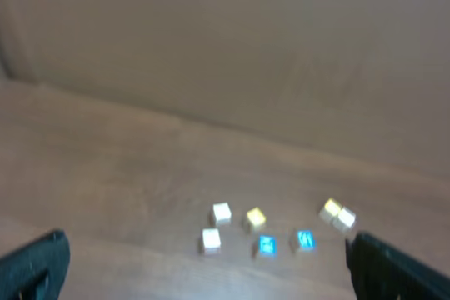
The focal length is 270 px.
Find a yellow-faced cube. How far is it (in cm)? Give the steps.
Position in the image: (255, 217)
Endpoints: (256, 207), (256, 229)
Size in pixels = 229 - 207 = 22 px
Actual size ≈ 4.2 cm
Depth = focal length × actual size / size in pixels = 270 × 4.2 / 22 = 51.5 cm
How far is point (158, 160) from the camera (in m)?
0.624
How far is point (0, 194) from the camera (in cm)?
50.0
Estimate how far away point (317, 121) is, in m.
0.695
